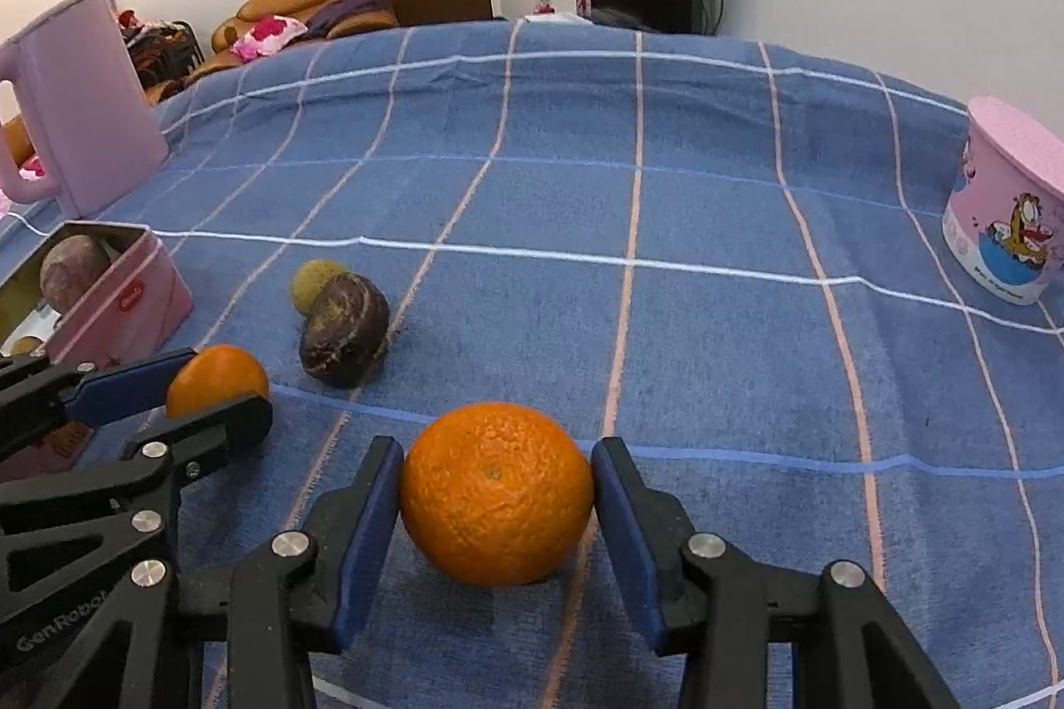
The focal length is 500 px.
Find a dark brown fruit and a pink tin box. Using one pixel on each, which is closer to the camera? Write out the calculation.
Dark brown fruit: at (346, 327), depth: about 16.5 cm
Pink tin box: at (140, 301), depth: about 18.9 cm
Depths: 16.5 < 18.9
Closer to the camera: dark brown fruit
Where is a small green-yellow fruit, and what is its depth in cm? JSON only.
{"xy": [310, 279], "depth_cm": 19.2}
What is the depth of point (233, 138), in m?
0.38
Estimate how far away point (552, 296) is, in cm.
19.7
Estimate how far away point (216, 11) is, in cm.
301.2
